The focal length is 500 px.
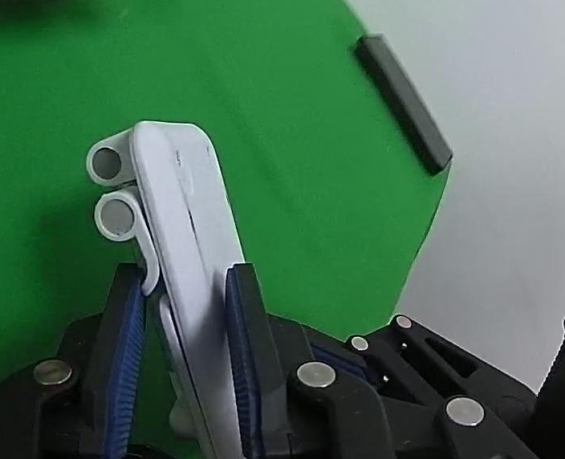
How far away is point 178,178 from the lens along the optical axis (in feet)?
0.376

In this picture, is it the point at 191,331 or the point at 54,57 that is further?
the point at 54,57

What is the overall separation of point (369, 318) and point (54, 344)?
19.4 cm

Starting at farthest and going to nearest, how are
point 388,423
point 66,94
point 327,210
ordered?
point 327,210
point 66,94
point 388,423

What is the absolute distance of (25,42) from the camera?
6.68 inches

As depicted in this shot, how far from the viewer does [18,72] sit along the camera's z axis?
0.532ft

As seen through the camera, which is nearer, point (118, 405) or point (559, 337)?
point (118, 405)

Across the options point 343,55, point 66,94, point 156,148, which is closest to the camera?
point 156,148

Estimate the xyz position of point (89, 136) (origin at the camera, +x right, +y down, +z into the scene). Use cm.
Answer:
(-7.6, -3.6, 18.1)

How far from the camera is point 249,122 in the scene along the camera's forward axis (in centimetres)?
27.4

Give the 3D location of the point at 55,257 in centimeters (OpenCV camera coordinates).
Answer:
(-7.4, 1.1, 15.1)

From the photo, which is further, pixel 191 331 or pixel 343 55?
pixel 343 55

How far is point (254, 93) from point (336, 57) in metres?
0.170

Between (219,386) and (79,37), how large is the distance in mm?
168

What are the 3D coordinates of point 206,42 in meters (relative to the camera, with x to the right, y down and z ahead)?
(-0.044, -0.112, 0.276)

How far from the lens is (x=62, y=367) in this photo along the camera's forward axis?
0.075 meters

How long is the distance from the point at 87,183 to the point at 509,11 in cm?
52.7

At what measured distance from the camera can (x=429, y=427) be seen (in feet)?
0.247

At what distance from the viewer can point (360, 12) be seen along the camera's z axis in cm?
57.1

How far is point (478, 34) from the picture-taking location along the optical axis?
523 millimetres

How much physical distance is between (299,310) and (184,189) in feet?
0.452

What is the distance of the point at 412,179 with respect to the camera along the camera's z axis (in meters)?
0.438

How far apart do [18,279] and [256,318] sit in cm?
8.6
